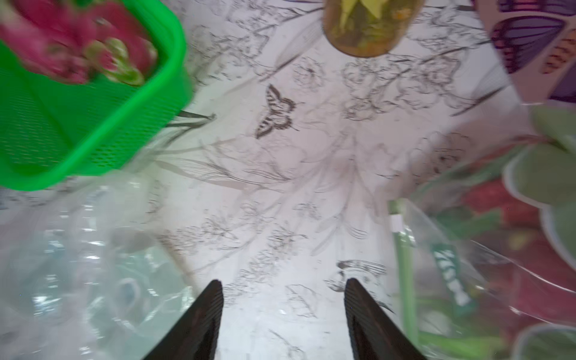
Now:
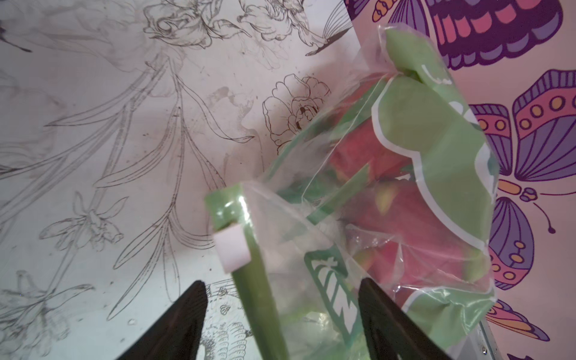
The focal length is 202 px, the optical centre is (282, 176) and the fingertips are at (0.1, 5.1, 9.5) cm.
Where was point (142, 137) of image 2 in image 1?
[334, 170]
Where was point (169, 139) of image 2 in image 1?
[347, 172]
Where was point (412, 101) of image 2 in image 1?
[550, 165]
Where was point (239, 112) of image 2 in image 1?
[389, 158]
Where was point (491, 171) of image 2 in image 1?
out of view
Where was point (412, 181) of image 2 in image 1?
[539, 226]
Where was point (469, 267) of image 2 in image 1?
out of view
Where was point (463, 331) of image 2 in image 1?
out of view
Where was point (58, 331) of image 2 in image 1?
[294, 251]
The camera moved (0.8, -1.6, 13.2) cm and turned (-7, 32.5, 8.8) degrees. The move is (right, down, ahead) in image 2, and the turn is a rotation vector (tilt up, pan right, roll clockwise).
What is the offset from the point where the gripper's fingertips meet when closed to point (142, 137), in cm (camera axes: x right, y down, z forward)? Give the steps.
In image 1: (334, 170)
Lens distortion: small
With the camera's turn undone = (334, 170) rotated by (7, -32.5, -8.8) degrees = (213, 145)
Disparity in x = 213 - 142 = 71 px
Pixels from centre = 213 - 282 = -69 px
Depth = (focal length · move right - pixels from centre · move ahead) / disparity = (202 · 0.8 - (-69) · 13.2) / 71 = (161.6 - (-910.8)) / 71 = 1072.4 / 71 = 15.1 cm
Right of the camera = (x - centre x) · depth / focal length = (142 - 282) · 15.1 / 202 = -10.5 cm
Down from the camera = (y - centre y) · depth / focal length = (137 - 176) · 15.1 / 202 = -2.9 cm
From the fingertips = (right, down, depth) - fingertips = (-10.5, -2.9, 15.1) - (0.1, 5.1, 9.5) = (-10.6, -8.0, 5.6) cm
Would closing now pinch that exact spot? no
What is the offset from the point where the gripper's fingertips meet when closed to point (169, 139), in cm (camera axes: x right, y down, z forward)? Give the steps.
In image 1: (347, 172)
Lens distortion: small
With the camera's turn undone = (347, 172) rotated by (7, -32.5, -8.8) degrees = (226, 146)
Disparity in x = 226 - 169 = 57 px
Pixels from centre = 226 - 282 = -56 px
Depth = (focal length · move right - pixels from centre · move ahead) / disparity = (202 · 0.8 - (-56) · 13.2) / 57 = (161.6 - (-739.2)) / 57 = 900.8 / 57 = 15.8 cm
Right of the camera ≈ -8.9 cm
Down from the camera ≈ -2.7 cm
From the fingertips = (right, down, depth) - fingertips = (-8.9, -2.7, 15.8) - (0.1, 5.1, 9.5) = (-9.0, -7.8, 6.3) cm
Would closing now pinch that exact spot? no
